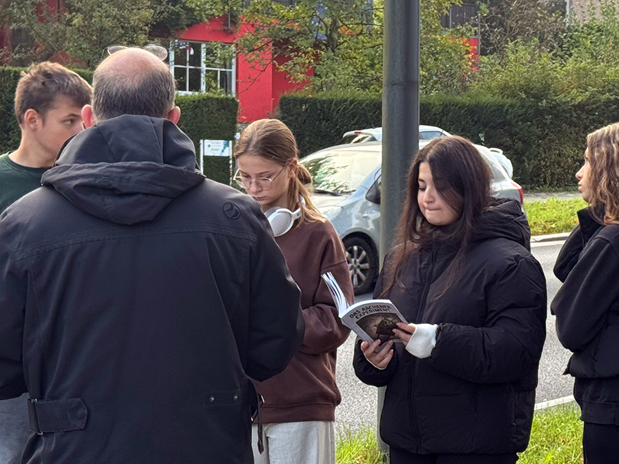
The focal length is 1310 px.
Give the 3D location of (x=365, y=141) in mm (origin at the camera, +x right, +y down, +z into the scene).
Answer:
(790, -1277, 18434)

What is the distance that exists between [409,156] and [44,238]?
3.80 m

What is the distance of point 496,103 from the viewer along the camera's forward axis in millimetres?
31611

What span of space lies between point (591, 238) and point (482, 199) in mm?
393

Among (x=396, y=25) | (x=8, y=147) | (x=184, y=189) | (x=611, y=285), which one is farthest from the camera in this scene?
(x=8, y=147)

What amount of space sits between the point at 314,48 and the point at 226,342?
2959 cm

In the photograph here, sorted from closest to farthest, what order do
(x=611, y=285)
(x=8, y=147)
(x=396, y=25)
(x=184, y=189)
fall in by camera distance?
(x=184, y=189) → (x=611, y=285) → (x=396, y=25) → (x=8, y=147)

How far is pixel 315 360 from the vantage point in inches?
184

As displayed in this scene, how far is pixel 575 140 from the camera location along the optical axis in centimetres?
3194

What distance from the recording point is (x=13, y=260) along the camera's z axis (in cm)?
318

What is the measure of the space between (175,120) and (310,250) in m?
1.41

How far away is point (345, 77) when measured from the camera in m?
31.3

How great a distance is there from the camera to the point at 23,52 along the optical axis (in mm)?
38289

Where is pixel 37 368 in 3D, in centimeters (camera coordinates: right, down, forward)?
(-64, 32, 319)

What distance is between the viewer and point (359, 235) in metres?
14.6

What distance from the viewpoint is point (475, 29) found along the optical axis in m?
42.3

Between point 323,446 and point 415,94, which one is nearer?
point 323,446

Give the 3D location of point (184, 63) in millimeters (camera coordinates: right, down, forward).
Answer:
(-3918, -5334, 41479)

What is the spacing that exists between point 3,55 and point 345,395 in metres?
31.1

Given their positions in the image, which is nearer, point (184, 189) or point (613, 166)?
point (184, 189)

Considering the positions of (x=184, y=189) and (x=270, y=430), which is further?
(x=270, y=430)

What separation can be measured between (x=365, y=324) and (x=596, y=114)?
29.2m

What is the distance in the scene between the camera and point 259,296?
3347 millimetres
